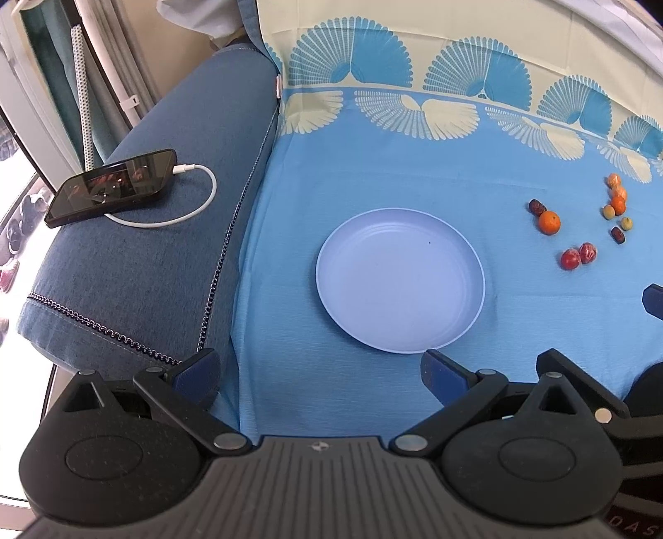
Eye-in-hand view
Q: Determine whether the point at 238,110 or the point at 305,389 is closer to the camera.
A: The point at 305,389 is the nearer one.
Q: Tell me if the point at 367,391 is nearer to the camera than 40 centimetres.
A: yes
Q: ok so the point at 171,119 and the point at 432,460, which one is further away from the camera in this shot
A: It's the point at 171,119.
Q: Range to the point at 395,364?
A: Estimated at 31.5 centimetres.
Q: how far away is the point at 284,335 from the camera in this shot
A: Maybe 34.1 centimetres.
